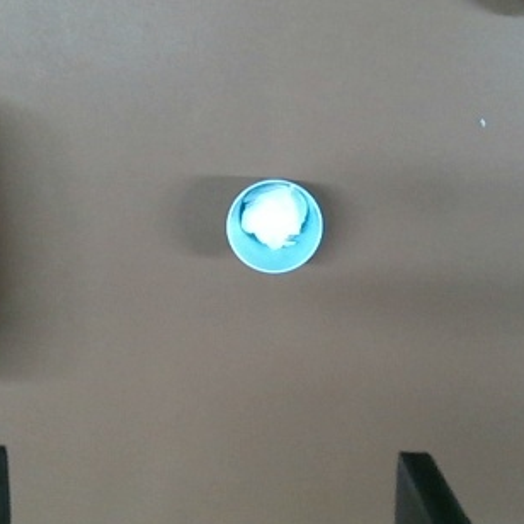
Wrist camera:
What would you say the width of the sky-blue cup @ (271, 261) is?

8.4 cm

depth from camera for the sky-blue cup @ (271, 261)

57.8 cm

